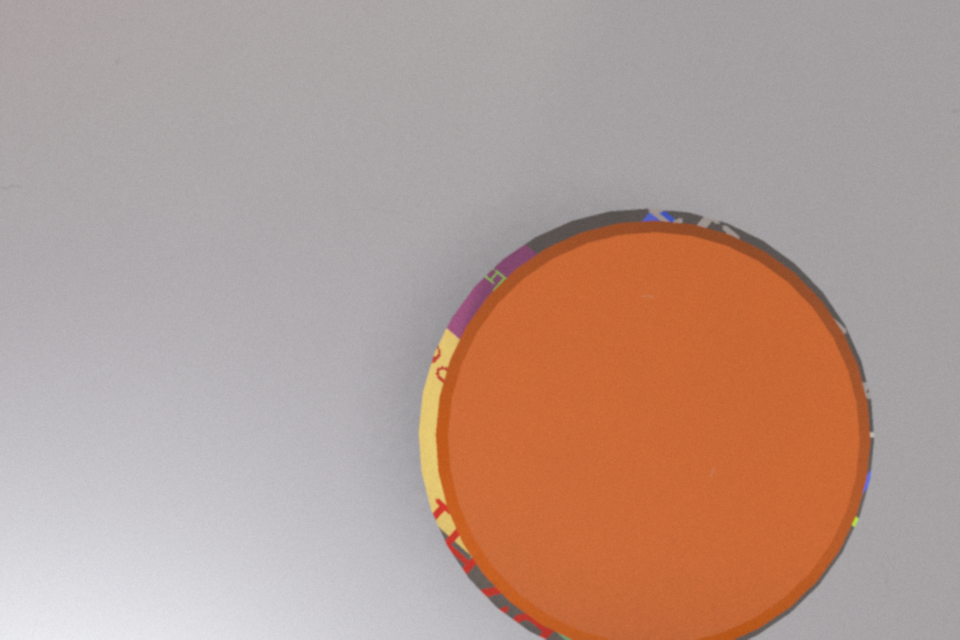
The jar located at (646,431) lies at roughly 18 inches from the camera.
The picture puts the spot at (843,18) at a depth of 24 inches.
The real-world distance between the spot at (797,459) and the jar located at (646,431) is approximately 1 inch.
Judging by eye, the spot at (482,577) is 19 inches from the camera.
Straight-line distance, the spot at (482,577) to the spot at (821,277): 6 inches.
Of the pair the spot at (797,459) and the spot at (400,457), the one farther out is the spot at (400,457).
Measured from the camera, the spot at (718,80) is 24 inches away.
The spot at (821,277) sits 24 inches from the camera.
